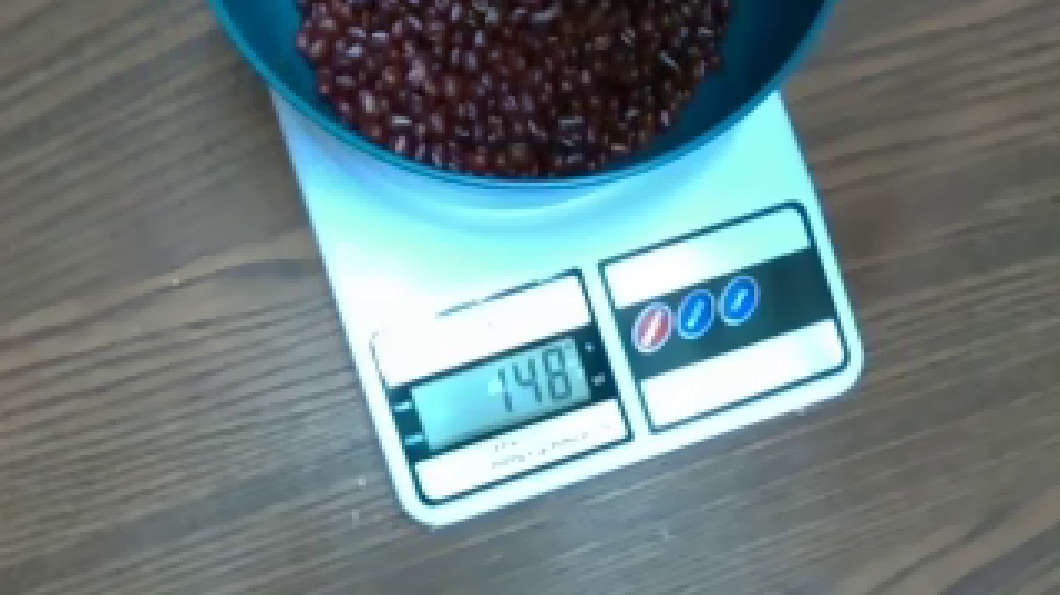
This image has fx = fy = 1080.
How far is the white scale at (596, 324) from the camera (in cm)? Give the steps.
True size ≈ 15.2 cm
Opposite edges: (344, 318), (808, 175)
Size in pixels = √((808 − 344)² + (318 − 175)²) = 486 px
Depth = focal length × true size / size in pixels = 1080 × 15.2 / 486 = 33.8 cm
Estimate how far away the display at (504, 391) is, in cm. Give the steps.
True size ≈ 5.3 cm
Opposite edges: (419, 419), (584, 366)
Size in pixels = √((584 − 419)² + (419 − 366)²) = 173 px
Depth = focal length × true size / size in pixels = 1080 × 5.3 / 173 = 33.1 cm
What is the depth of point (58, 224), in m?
0.349
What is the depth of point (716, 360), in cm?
33.9
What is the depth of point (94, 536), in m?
0.338
